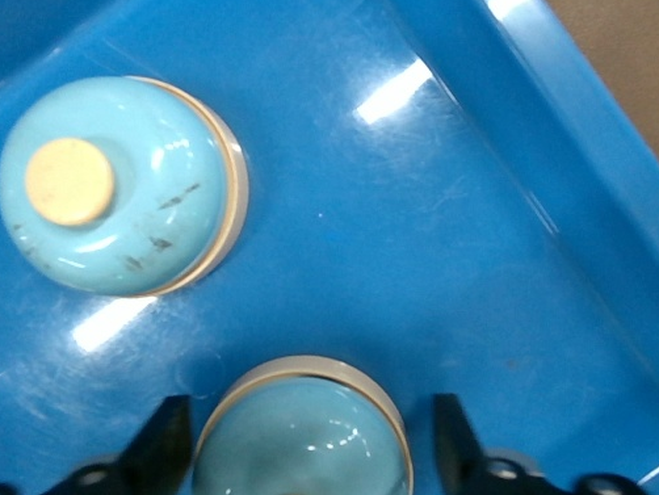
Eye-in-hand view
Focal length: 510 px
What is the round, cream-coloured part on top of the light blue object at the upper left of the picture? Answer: A knob
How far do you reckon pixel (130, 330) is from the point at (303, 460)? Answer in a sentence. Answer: It comes to 72 mm.
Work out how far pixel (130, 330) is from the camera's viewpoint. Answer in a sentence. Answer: Pixel (130, 330) sits about 163 mm away.
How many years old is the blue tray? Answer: The photo cannot show its age.
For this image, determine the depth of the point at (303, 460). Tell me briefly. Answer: Roughly 125 mm from the viewpoint.
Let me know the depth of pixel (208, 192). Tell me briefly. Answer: Roughly 129 mm from the viewpoint.
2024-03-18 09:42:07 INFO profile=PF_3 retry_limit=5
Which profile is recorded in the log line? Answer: The recorded profile is PF_3.
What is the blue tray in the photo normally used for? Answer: Holding or carrying items
